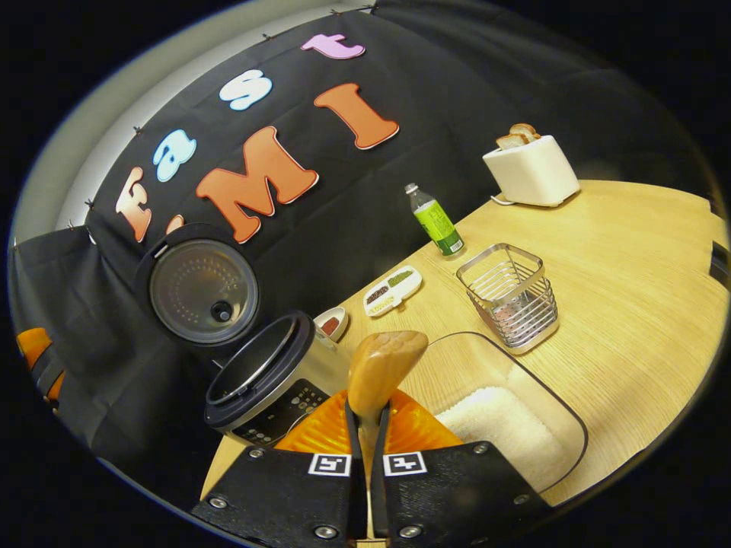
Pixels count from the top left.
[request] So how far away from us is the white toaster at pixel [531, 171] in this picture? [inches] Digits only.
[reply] 14.1
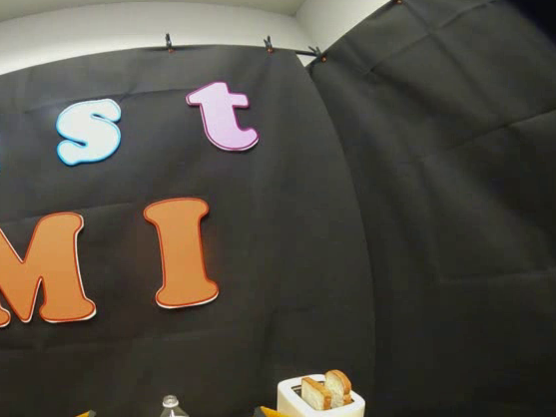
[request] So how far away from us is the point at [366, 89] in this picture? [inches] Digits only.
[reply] 40.1
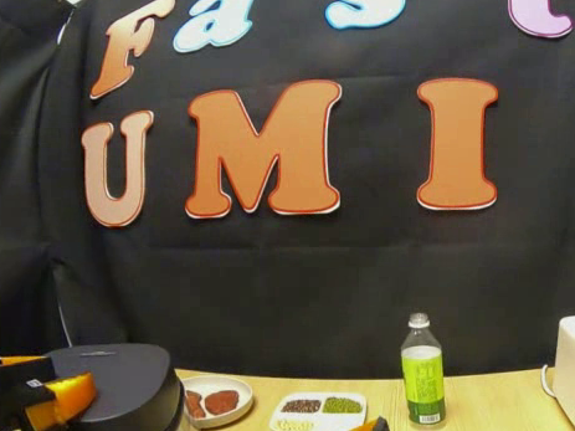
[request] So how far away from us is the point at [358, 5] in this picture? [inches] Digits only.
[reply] 30.7
